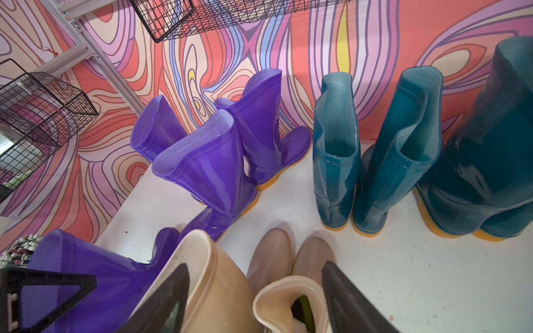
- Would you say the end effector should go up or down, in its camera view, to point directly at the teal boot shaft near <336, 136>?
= up
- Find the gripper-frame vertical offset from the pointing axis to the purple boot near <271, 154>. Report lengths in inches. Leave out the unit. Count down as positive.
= 3.6
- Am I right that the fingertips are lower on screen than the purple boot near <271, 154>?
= yes
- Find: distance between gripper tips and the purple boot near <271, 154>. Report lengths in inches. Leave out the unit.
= 14.5
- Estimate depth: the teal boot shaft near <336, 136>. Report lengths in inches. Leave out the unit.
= 9.2
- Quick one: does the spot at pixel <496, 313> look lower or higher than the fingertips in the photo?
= lower
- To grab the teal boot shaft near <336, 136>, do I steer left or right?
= right
